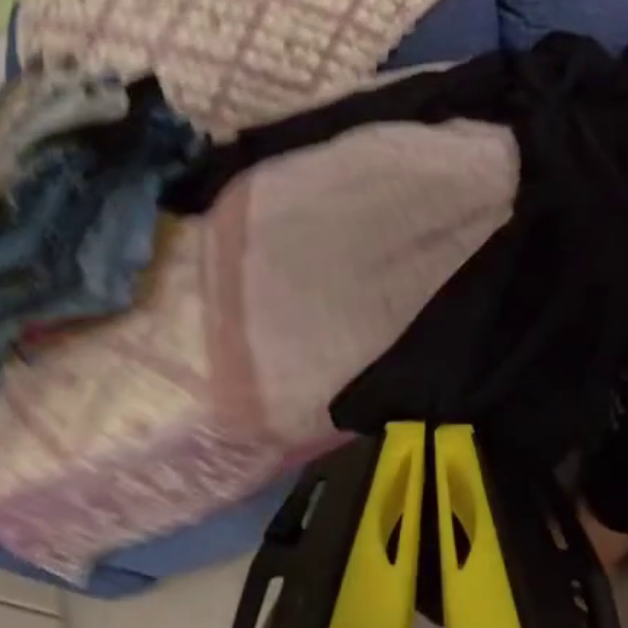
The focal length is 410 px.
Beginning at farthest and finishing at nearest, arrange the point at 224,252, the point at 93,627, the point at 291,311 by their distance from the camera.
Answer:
1. the point at 93,627
2. the point at 224,252
3. the point at 291,311

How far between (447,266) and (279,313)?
18.4cm

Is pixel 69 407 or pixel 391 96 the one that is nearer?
pixel 69 407

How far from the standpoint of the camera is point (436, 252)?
1.448 feet

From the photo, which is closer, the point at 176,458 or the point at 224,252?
the point at 176,458

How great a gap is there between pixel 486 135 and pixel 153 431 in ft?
2.060

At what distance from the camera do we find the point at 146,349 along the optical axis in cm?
52.6

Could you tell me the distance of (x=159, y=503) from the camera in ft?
1.633

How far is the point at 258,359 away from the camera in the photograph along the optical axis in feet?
1.405

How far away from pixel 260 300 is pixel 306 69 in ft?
1.999

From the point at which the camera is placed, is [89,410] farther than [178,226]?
No

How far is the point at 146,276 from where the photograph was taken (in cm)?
63.4

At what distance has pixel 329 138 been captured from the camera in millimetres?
729

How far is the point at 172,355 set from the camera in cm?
49.8

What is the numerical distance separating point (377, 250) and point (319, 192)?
0.198m

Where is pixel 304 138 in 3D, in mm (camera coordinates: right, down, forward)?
(-29, -316, 735)

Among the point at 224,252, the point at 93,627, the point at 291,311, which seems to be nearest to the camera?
the point at 291,311

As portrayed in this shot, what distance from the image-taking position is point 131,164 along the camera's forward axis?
2.174 feet

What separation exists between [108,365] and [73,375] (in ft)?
0.233

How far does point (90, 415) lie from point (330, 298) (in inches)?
13.29

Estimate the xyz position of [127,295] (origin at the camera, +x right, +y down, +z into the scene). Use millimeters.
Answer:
(-271, -37, 588)

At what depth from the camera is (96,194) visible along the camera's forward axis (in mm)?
588

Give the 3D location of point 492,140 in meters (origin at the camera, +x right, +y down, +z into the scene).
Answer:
(0.256, -0.286, 0.590)
